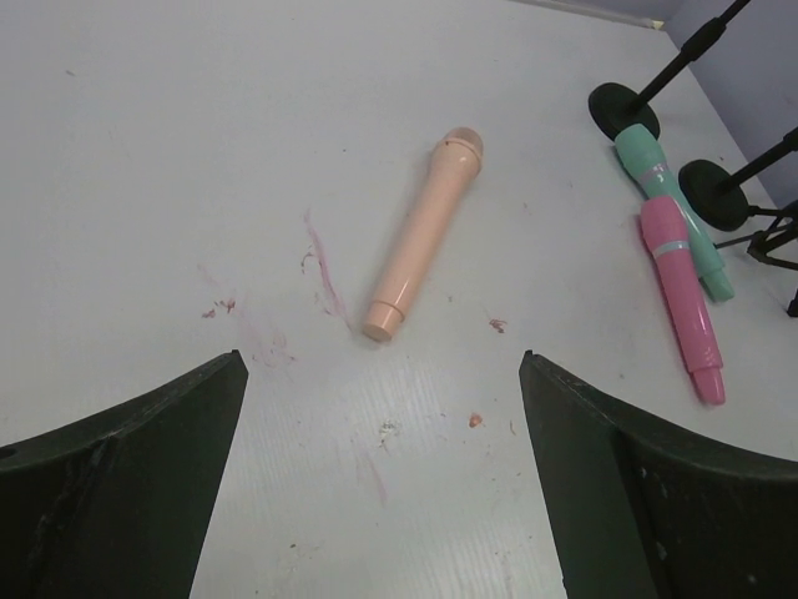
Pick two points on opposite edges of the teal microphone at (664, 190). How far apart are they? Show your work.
Physical size ≈ 23.3 cm
Edges: (625, 130), (733, 295)
Apparent size = sqrt((733 - 625)^2 + (295 - 130)^2) = 197 px
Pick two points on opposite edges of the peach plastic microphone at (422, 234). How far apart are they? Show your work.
Physical size ≈ 3.3 cm
Edges: (405, 226), (439, 243)
Apparent size = sqrt((439 - 405)^2 + (243 - 226)^2) = 38 px
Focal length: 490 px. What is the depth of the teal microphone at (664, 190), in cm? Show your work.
Distance from the camera = focal length * physical size / apparent size = 490 * 23.3 / 197 = 58.0 cm
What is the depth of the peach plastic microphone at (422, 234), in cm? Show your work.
Distance from the camera = focal length * physical size / apparent size = 490 * 3.3 / 38 = 42.6 cm
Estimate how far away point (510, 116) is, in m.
0.576
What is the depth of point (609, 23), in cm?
77.5
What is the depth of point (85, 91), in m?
0.389
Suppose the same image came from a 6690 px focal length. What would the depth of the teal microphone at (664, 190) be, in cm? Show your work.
Distance from the camera = focal length * physical size / apparent size = 6690 * 23.3 / 197 = 791.3 cm
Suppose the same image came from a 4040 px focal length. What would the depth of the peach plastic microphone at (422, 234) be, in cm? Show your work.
Distance from the camera = focal length * physical size / apparent size = 4040 * 3.3 / 38 = 350.8 cm
